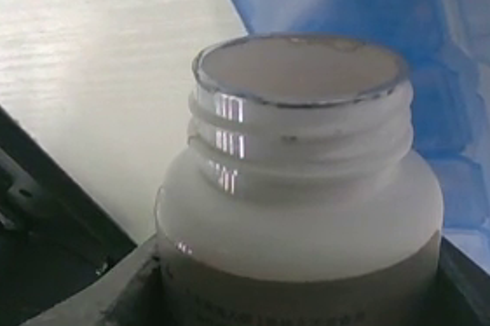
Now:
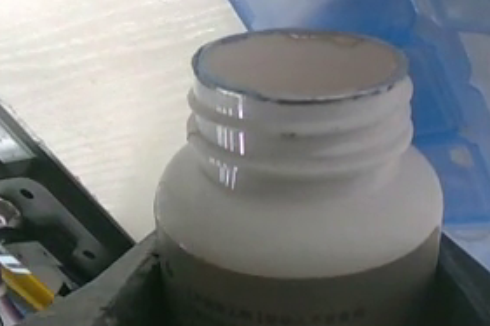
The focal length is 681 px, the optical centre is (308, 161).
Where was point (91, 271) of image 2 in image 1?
[28, 211]
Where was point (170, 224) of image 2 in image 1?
moved
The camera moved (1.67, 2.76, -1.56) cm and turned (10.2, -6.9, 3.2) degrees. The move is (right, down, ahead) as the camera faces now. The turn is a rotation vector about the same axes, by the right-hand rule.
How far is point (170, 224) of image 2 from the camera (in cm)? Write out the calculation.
Same point in image 1: it moved, so can't triangulate
Estimated depth ≈ 10.8 cm
